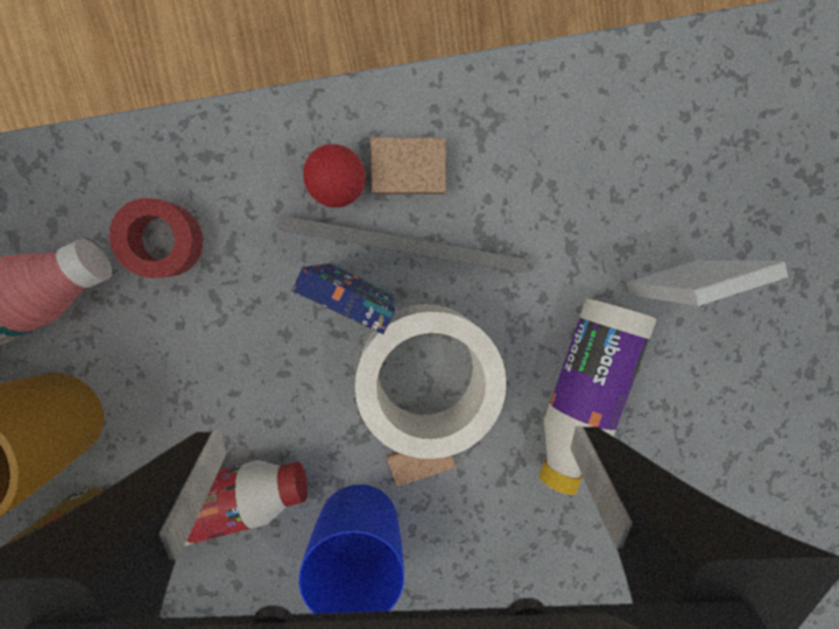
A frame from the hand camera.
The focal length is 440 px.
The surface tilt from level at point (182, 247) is 0°.
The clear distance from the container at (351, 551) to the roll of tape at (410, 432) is 52 mm.
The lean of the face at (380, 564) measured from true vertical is 5°.
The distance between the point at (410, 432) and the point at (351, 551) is 133 mm.
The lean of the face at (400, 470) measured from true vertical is 90°.
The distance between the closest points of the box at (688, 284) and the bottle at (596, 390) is 14 mm.
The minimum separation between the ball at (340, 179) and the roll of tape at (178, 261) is 86 mm.
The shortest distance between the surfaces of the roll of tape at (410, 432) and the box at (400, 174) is 83 mm.
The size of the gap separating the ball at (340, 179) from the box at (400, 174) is 5 mm.
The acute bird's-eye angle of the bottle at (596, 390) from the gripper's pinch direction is 73°.
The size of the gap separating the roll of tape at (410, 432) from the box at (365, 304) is 5 mm.
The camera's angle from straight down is 9°.
